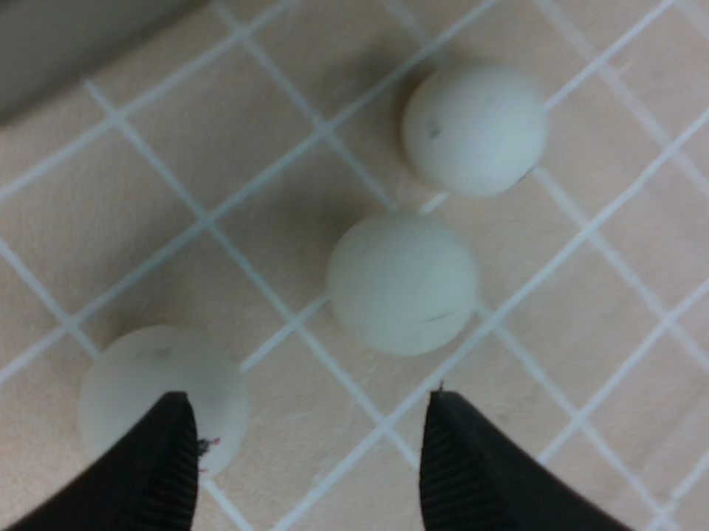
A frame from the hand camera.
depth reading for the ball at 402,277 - 16.0 cm
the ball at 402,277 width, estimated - 3.8 cm
